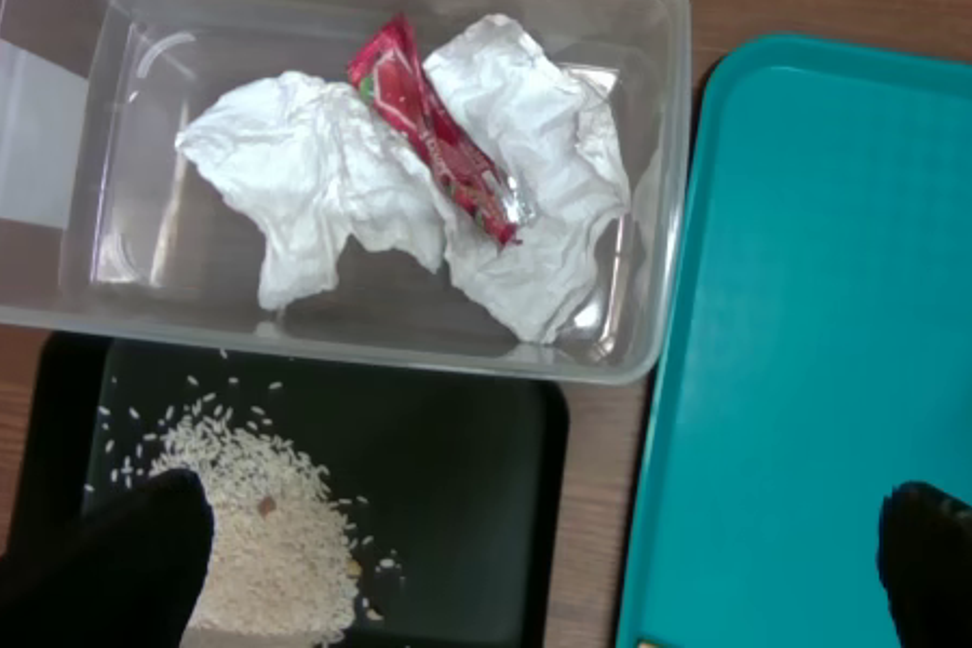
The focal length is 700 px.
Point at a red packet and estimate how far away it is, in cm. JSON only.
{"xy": [389, 83], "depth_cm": 36.3}
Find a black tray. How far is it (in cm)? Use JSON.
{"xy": [439, 443], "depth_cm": 39.2}
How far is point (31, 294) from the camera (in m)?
0.34
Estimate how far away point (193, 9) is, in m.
0.38
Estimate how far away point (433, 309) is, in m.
0.40
